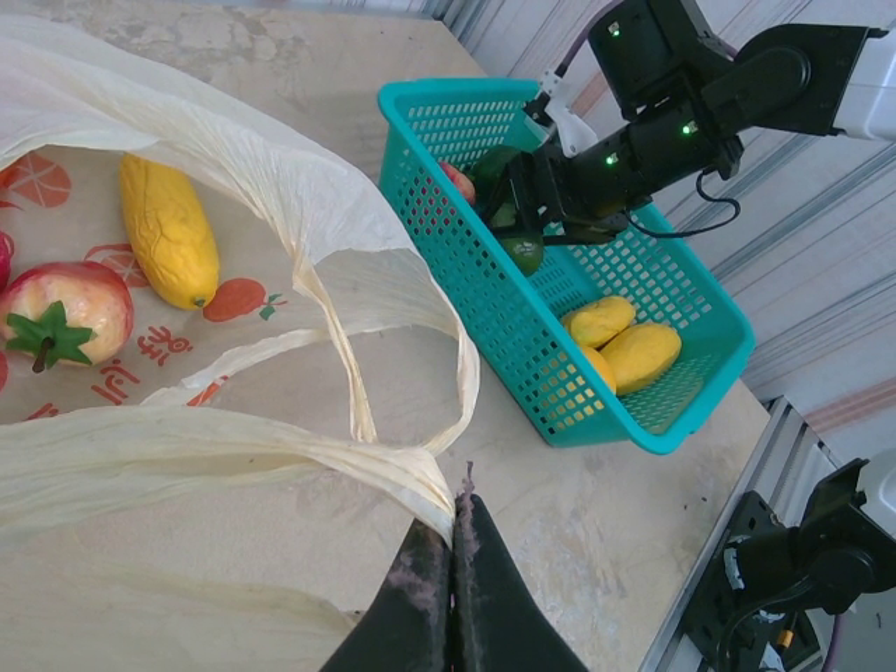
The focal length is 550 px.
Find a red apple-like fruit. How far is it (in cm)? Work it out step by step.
Location: (66, 314)
Edge pixels: (58, 262), (72, 361)
Span in pixels = √((72 − 58)² + (361 − 262)²) = 100 px
Real span ≈ 5.4 cm
Depth = focal length × real span ÷ span in pixels = 550 × 5.4 ÷ 100 = 29.7 cm
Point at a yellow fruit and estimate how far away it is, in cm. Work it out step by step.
Location: (170, 231)
Edge pixels: (130, 244), (204, 214)
Span in pixels = √((204 − 130)² + (244 − 214)²) = 80 px
Real span ≈ 4.8 cm
Depth = focal length × real span ÷ span in pixels = 550 × 4.8 ÷ 80 = 33.0 cm
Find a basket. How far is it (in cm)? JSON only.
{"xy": [443, 119], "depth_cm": 49.8}
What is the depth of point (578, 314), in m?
0.502
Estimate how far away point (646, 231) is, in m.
0.527
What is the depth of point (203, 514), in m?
0.304
